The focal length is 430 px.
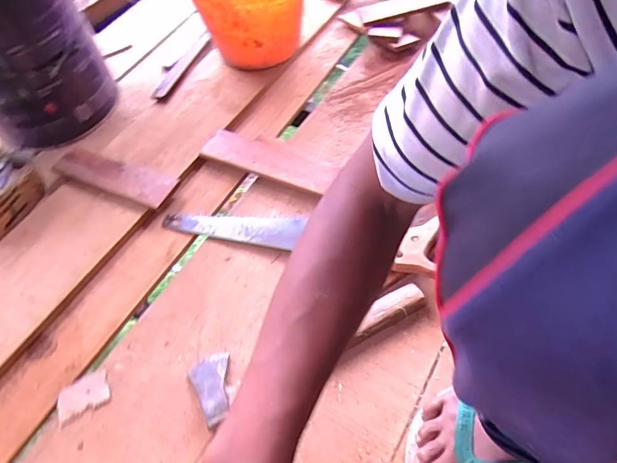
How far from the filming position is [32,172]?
690 millimetres

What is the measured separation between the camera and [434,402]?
0.486 m

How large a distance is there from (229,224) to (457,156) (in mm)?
473

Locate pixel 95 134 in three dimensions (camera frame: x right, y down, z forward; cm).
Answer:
(-42.4, -19.2, 83.5)

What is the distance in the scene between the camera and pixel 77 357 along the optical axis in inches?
22.93

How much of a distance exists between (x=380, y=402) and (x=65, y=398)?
40.2cm

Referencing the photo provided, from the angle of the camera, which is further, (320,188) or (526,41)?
(320,188)

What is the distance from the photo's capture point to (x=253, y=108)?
32.96 inches

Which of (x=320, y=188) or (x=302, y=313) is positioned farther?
(x=320, y=188)

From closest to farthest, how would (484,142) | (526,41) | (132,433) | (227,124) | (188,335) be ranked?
(484,142), (526,41), (132,433), (188,335), (227,124)

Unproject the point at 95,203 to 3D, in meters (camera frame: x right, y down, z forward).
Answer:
(-0.360, -0.047, 0.710)

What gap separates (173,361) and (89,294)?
0.181 m

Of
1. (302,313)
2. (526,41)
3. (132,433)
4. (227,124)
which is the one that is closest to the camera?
(526,41)

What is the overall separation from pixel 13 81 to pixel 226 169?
0.373 meters

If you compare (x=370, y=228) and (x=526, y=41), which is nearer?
(x=526, y=41)

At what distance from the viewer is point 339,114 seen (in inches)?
32.27

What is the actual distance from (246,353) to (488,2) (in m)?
0.472

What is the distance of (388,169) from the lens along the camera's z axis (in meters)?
0.309

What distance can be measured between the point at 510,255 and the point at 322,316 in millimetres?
187

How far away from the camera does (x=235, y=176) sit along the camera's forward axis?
752 millimetres

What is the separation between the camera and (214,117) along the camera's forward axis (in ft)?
2.719

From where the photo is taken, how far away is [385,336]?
0.561 m

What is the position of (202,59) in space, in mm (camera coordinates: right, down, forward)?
(-231, -374, 915)
